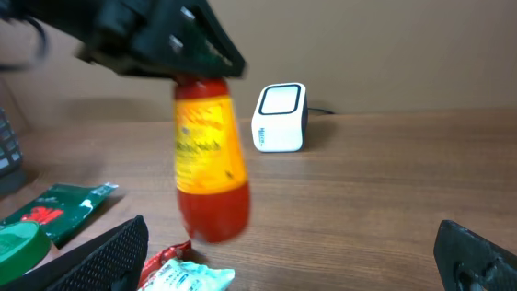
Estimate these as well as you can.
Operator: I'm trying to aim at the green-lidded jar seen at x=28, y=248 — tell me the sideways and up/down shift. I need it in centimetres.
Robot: 24.8 centimetres left, 15.0 centimetres down
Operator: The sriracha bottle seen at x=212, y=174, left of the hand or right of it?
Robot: left
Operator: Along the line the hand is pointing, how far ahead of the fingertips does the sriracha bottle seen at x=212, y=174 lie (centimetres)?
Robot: 10.0 centimetres
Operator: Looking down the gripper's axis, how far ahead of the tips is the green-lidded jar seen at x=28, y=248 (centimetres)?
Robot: 13.1 centimetres
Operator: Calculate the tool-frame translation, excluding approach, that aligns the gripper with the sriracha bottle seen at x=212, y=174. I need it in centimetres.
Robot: 5.5 centimetres left, 4.5 centimetres down
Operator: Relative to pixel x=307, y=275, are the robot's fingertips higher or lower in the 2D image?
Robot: higher
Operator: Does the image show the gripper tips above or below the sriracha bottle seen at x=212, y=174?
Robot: below
